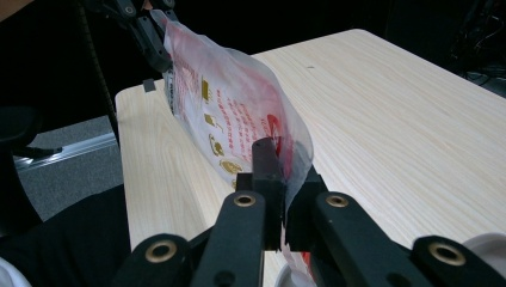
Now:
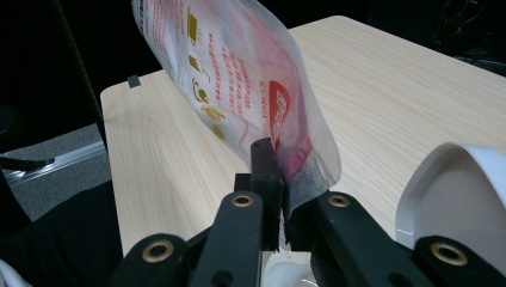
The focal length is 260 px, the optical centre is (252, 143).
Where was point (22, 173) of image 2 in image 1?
[30, 161]
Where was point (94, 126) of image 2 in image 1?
[104, 118]
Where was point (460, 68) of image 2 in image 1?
[483, 97]
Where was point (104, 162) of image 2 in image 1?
[111, 155]
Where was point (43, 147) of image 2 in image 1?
[52, 135]
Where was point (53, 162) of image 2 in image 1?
[60, 151]
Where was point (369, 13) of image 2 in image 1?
[386, 23]
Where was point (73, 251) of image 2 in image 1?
[81, 258]
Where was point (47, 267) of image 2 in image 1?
[55, 273]
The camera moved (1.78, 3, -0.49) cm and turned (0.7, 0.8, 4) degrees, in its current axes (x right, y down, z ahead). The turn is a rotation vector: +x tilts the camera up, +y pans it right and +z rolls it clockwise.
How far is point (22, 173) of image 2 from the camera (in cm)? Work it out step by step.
In image 1: (30, 161)
Lens distortion: small
Without the rotation = (30, 161) rotated by (-0.7, -0.8, -4) degrees = (25, 180)
Parallax in y = 180 - 173 = 7 px, too small to triangulate
Depth by eye ≈ 118.6 cm
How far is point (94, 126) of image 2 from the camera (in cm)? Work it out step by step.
In image 1: (104, 118)
Lens distortion: small
Without the rotation = (104, 118) rotated by (-0.7, -0.8, -4) degrees = (98, 132)
Parallax in y = 132 - 126 = 6 px, too small to triangulate
Depth by eye ≈ 138.5 cm
